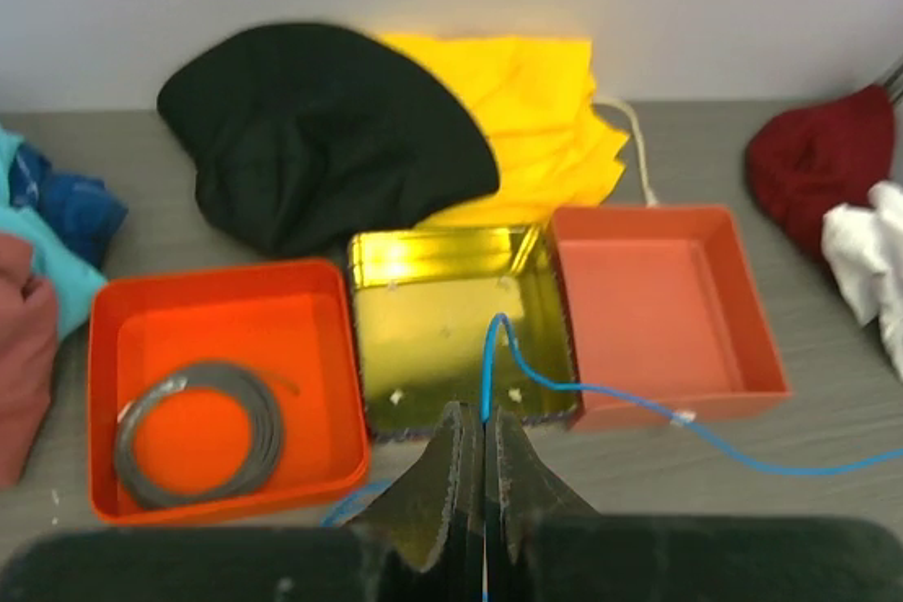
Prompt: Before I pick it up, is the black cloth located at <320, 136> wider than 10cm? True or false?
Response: true

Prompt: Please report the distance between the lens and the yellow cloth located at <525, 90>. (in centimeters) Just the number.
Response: 60

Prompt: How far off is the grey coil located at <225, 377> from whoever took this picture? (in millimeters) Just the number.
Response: 512

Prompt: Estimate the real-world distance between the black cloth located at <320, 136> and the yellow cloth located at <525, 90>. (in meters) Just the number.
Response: 0.20

